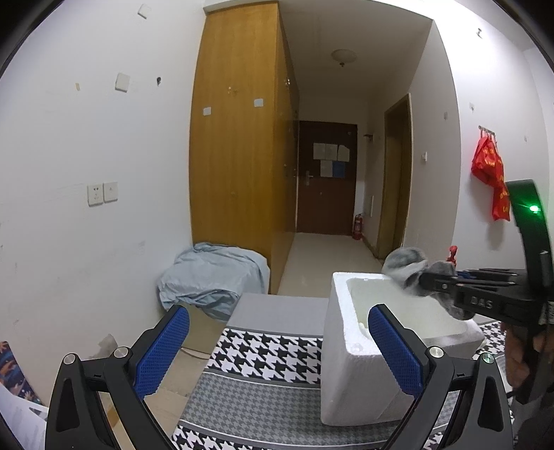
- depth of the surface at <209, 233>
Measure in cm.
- Close to 151.2 cm.
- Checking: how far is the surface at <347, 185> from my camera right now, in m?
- Depth: 3.718 m.
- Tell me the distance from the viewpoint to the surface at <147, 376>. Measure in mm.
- About 58 mm from the camera.
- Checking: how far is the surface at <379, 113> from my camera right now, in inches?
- Depth: 103.9 in.
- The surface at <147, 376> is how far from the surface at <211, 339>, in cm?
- It comes to 123.4 cm.
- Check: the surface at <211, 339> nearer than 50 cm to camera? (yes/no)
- no
